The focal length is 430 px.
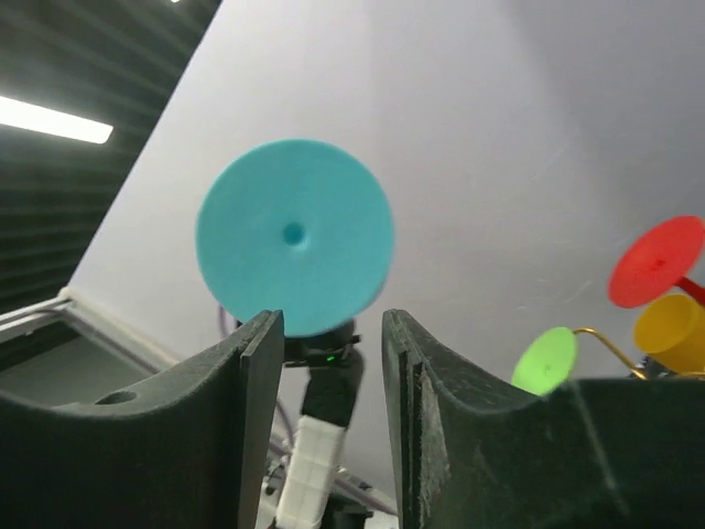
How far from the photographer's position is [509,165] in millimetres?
733

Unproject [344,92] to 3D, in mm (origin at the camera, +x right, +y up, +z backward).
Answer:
(-16, 301, -737)

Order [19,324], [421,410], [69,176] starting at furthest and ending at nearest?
[69,176] > [19,324] > [421,410]

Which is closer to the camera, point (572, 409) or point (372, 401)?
point (572, 409)

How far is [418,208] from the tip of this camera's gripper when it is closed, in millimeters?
636

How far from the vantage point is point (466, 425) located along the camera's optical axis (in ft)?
0.15

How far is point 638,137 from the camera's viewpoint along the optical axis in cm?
70.5

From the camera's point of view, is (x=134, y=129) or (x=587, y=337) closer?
(x=587, y=337)

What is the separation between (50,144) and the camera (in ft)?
7.14

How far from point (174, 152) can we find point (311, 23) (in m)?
0.33

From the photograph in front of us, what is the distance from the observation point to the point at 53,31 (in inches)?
71.44

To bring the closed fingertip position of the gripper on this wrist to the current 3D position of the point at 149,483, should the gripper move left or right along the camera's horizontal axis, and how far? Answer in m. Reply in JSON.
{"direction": "left", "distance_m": 0.017}

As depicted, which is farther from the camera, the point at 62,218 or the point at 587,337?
the point at 62,218

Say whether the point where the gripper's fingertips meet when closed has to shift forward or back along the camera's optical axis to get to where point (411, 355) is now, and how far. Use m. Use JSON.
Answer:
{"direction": "back", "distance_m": 0.051}

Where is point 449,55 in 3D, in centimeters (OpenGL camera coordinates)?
(15.9, 35.0, -70.9)

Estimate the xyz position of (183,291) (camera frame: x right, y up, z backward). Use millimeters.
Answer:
(-327, -44, -831)

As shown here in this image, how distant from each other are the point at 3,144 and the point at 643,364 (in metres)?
2.50

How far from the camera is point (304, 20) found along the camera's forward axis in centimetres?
72.2

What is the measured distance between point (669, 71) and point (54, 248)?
313.8 centimetres

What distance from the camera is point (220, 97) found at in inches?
29.97

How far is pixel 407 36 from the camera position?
710 mm

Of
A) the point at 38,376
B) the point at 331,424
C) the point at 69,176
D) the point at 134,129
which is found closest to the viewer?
the point at 331,424

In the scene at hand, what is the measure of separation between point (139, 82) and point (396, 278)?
2435 millimetres

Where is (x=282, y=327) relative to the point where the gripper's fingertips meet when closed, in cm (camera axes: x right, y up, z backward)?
(-1.4, -0.2, 1.1)

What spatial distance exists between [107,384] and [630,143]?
3.54 meters

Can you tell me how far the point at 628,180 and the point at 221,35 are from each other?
733 millimetres

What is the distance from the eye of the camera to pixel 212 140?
77.7cm
